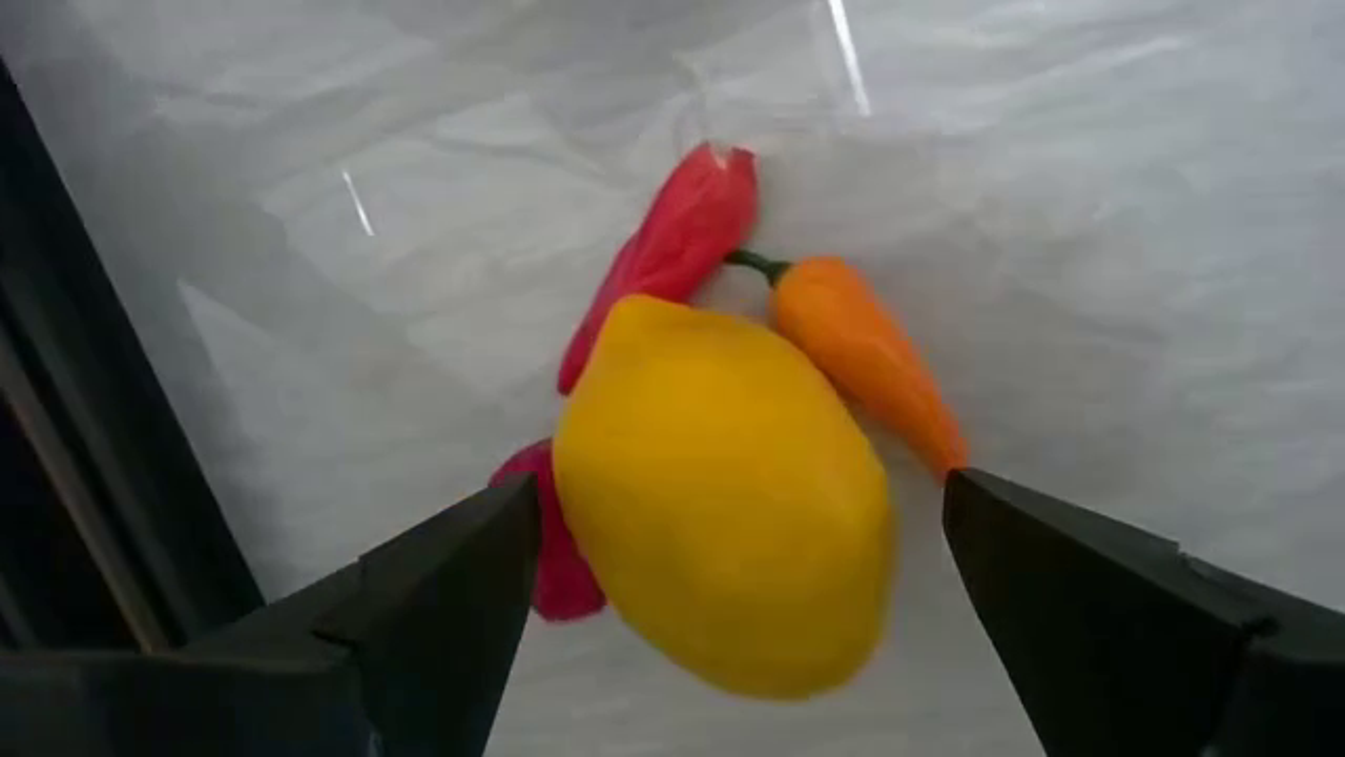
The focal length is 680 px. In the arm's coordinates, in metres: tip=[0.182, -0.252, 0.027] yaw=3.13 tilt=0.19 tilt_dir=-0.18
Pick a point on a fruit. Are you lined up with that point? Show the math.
Fruit: at (719, 495)
Going straight down, the gripper lands at: (740, 504)
Gap right in the image ≈ 0.000 m
Gap up in the image ≈ 0.012 m
Image right, in the arm's axes = (cos(yaw), sin(yaw)) = (cos(3.13), sin(3.13)) = (-1.000, 0.012)
Image up, in the arm's axes = (-sin(yaw), cos(yaw)) = (-0.012, -1.000)
Move = gap right · image right + gap up · image up = 0.000 · (-1.000, 0.012) + 0.012 · (-0.012, -1.000) = (0.000, -0.012) m
New position = tip + move = (0.182, -0.252) + (0.000, -0.012) = (0.182, -0.264) m
Length of the move = √(0.000² + (-0.012)²) = 0.012 m
Lined up (within 0.02 m)? 0.012 < 0.02, so yes
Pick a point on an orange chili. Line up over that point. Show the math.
Orange chili: at (873, 364)
Going straight down, the gripper lands at: (740, 504)
Gap right in the image ≈ 0.021 m
Gap up in the image ≈ 0.020 m
Image right, in the arm's axes = (cos(yaw), sin(yaw)) = (cos(3.13), sin(3.13)) = (-1.000, 0.012)
Image up, in the arm's axes = (-sin(yaw), cos(yaw)) = (-0.012, -1.000)
Move = gap right · image right + gap up · image up = 0.021 · (-1.000, 0.012) + 0.020 · (-0.012, -1.000) = (-0.021, -0.020) m
New position = tip + move = (0.182, -0.252) + (-0.021, -0.020) = (0.161, -0.272) m
Length of the move = √((-0.021)² + (-0.020)²) = 0.029 m
Already lined up (within 0.02 m)? 0.029 ≥ 0.02, so no
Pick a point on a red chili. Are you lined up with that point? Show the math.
Red chili: at (669, 251)
Going straight down, the gripper lands at: (740, 504)
Gap right in the image ≈ -0.014 m
Gap up in the image ≈ 0.038 m
Image right, in the arm's axes = (cos(yaw), sin(yaw)) = (cos(3.13), sin(3.13)) = (-1.000, 0.012)
Image up, in the arm's axes = (-sin(yaw), cos(yaw)) = (-0.012, -1.000)
Move = gap right · image right + gap up · image up = -0.014 · (-1.000, 0.012) + 0.038 · (-0.012, -1.000) = (0.014, -0.038) m
New position = tip + move = (0.182, -0.252) + (0.014, -0.038) = (0.196, -0.290) m
Length of the move = √(0.014² + (-0.038)²) = 0.040 m
Lined up (within 0.02 m)? 0.040 ≥ 0.02, so no
